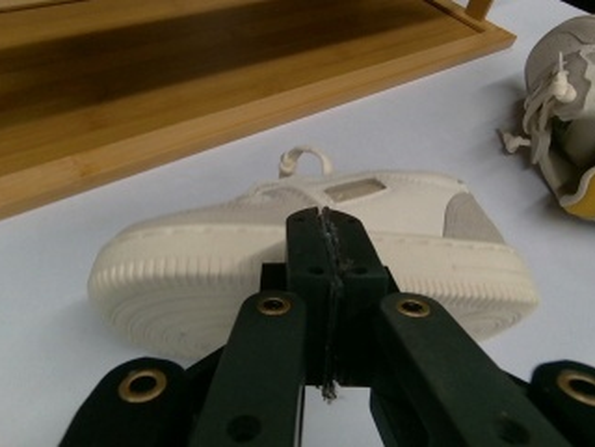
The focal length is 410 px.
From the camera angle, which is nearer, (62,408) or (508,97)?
(62,408)

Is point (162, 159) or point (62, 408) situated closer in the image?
point (62, 408)

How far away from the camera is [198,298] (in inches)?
4.46

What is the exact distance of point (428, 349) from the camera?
0.062m

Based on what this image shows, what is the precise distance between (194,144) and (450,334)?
0.201m

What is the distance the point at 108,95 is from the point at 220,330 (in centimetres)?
19.8

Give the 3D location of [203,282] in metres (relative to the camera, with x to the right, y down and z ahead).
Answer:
(-0.025, 0.015, 0.105)

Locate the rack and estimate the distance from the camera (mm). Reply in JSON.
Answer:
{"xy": [123, 84], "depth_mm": 268}

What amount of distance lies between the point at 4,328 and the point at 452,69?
35.7 centimetres

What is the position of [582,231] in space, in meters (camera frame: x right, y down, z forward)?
(0.170, 0.005, 0.244)

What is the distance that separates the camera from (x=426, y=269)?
0.393 feet

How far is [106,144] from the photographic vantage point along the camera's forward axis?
0.232 metres

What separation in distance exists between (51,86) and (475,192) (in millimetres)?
280

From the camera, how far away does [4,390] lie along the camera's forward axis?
5.87 inches

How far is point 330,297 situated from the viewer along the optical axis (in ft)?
0.262

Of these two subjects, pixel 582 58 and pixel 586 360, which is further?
pixel 582 58

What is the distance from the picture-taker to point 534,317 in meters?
0.202

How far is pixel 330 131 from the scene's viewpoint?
0.272 m
